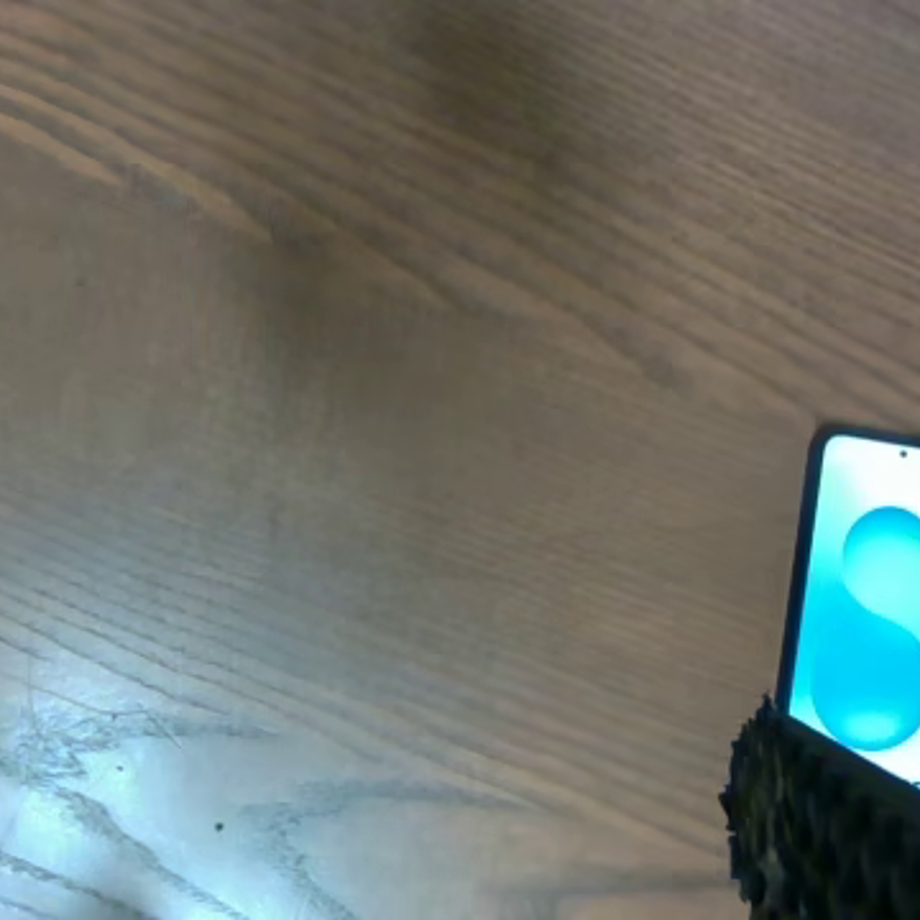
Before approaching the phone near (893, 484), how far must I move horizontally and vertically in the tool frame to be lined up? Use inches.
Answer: 8.9 in to the right, then 3.5 in down
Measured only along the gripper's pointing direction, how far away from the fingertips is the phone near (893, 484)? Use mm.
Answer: 236 mm
